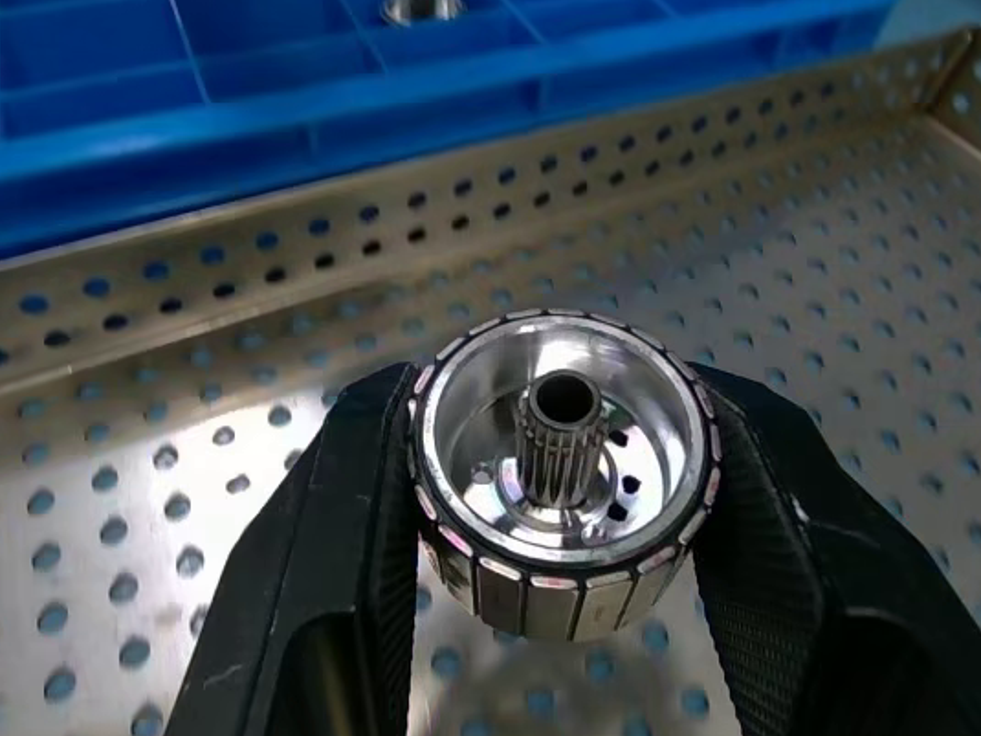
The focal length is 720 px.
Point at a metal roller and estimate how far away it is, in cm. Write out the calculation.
Location: (563, 472)
Edge pixels: (566, 312), (566, 639)
Size in pixels = 639 - 312 = 327 px
True size ≈ 3.8 cm
Distance from the camera = focal length × true size / size in pixels = 720 × 3.8 / 327 = 8.4 cm
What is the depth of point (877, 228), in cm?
26.0
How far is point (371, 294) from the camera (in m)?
0.23
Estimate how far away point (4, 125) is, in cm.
22.0
